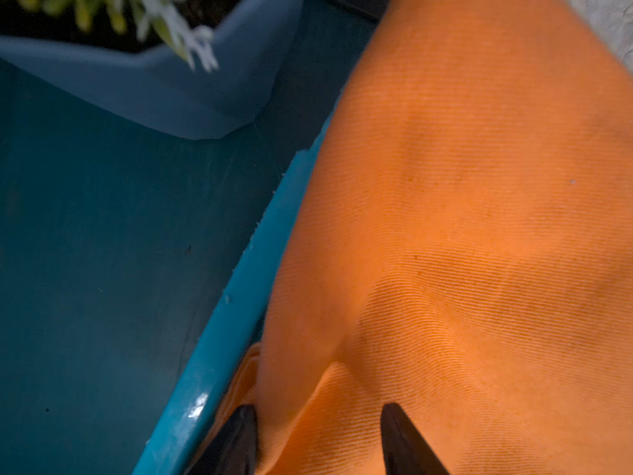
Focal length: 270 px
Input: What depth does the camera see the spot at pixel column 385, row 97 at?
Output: 73 mm
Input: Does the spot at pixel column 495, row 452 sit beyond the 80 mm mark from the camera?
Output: yes
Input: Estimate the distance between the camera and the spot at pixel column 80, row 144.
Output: 173 mm
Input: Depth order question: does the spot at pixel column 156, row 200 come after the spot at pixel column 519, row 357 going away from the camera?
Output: yes
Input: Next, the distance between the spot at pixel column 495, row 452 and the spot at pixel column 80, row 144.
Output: 281 mm
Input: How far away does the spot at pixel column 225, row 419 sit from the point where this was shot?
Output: 100 mm
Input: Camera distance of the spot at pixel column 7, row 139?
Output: 167 mm
